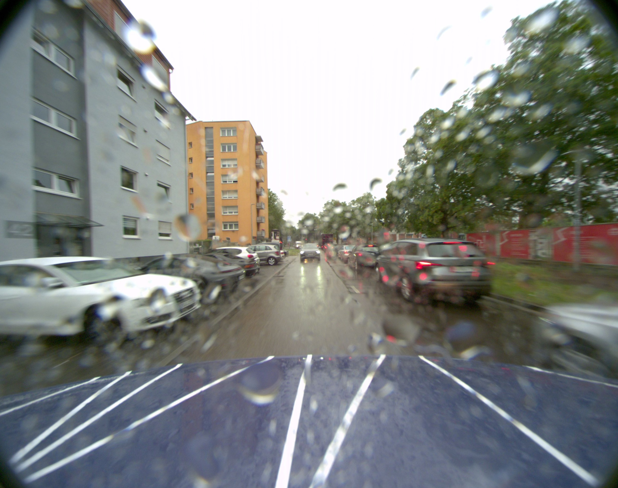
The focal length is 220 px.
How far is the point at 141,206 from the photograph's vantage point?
13.3m

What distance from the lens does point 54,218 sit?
8987 millimetres

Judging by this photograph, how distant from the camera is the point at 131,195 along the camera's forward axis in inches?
495

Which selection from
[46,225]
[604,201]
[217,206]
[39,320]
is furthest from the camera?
[217,206]

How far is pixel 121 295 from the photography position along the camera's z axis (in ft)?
12.3

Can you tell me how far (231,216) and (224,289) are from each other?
34639 mm

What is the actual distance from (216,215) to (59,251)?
98.3 feet

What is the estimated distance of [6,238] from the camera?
24.3 ft

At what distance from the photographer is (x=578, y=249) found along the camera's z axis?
8.19m

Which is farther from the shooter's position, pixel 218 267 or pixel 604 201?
pixel 604 201

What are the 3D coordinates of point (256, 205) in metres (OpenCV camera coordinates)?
(-10.18, -7.82, 41.10)

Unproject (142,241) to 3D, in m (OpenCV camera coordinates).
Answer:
(-10.27, -0.30, 13.32)

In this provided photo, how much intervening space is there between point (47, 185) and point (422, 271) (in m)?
16.3

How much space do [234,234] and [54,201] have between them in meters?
29.3

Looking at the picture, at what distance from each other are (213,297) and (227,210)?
3541 centimetres

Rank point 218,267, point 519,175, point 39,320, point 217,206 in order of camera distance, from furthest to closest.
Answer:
1. point 217,206
2. point 519,175
3. point 218,267
4. point 39,320

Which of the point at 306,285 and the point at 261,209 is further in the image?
the point at 261,209

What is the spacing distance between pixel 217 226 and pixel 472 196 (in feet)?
118

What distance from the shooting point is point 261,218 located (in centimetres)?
4181

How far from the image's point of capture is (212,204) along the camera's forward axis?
4038cm

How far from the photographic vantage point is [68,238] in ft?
31.5

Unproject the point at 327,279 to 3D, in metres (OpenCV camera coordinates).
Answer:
(0.81, 1.52, 9.99)

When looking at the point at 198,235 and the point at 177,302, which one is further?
the point at 198,235
